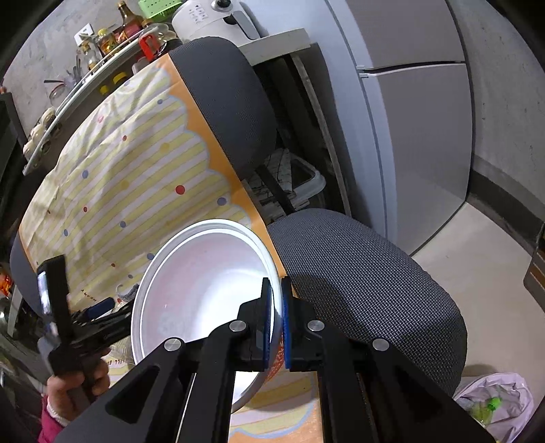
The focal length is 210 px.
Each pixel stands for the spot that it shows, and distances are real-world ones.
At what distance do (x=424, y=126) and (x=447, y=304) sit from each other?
0.423 meters

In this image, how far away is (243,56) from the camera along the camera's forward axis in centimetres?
24.6

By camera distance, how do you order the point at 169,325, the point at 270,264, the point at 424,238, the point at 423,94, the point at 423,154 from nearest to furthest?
1. the point at 270,264
2. the point at 169,325
3. the point at 423,94
4. the point at 423,154
5. the point at 424,238

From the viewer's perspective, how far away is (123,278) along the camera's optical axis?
347mm

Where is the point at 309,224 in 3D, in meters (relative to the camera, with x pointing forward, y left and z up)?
(0.292, -0.049, 0.012)

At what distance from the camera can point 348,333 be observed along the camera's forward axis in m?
0.163

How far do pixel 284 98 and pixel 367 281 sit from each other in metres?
0.624

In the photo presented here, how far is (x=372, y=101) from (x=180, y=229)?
0.434 meters

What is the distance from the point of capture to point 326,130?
457 millimetres

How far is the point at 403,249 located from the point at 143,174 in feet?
2.350

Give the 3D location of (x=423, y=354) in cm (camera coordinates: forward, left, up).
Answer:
(11.7, -12.1, -9.9)

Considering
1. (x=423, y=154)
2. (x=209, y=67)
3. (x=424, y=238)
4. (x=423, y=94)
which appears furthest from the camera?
(x=424, y=238)

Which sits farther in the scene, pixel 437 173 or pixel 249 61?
pixel 437 173

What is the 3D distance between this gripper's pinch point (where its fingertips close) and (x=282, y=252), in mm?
150

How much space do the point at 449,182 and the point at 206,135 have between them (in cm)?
72.4

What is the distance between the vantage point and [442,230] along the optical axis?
637mm

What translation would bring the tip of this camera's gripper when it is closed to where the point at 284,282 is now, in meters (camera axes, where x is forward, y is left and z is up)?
(-0.022, -0.004, 0.011)

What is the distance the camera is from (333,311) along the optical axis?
0.186 m

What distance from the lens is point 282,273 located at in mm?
252

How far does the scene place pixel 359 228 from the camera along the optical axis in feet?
0.797

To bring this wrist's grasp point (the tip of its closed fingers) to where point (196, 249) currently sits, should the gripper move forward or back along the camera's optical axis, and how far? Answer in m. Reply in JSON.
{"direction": "forward", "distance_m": 0.039}

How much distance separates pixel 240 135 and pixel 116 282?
1.271 ft

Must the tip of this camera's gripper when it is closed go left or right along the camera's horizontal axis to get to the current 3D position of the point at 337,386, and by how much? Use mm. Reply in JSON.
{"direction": "right", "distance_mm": 17}

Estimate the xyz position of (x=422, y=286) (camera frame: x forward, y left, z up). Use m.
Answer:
(0.157, -0.138, -0.050)

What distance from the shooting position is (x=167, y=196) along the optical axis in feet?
0.984

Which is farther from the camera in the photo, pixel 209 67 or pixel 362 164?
pixel 362 164

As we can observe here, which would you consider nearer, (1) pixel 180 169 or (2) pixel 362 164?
(1) pixel 180 169
